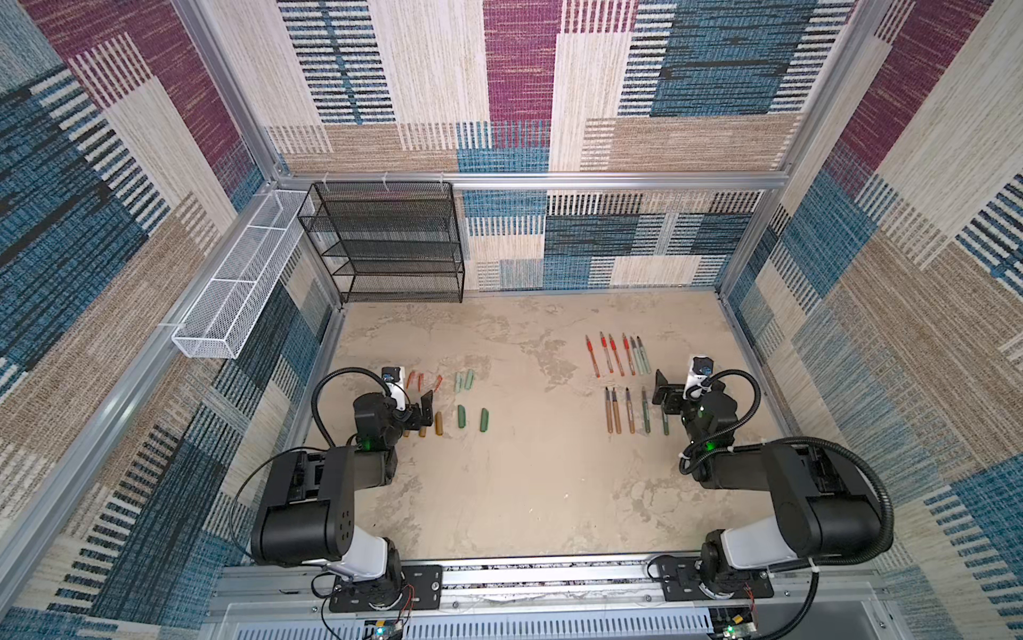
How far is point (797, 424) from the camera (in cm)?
95.9
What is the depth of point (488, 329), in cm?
114.0
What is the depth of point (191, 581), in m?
0.703
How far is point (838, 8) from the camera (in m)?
0.728
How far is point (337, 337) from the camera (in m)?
1.155
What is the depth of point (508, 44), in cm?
75.2
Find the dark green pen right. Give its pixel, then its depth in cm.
(645, 406), 97.6 cm
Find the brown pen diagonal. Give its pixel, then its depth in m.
(608, 400), 0.990 m
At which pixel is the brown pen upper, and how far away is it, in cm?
(630, 414), 96.1 cm
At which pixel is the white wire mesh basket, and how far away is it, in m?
(220, 320), 0.720 m
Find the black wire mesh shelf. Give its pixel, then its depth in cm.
(380, 241), 111.1 cm
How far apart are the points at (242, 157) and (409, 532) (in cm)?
85.6
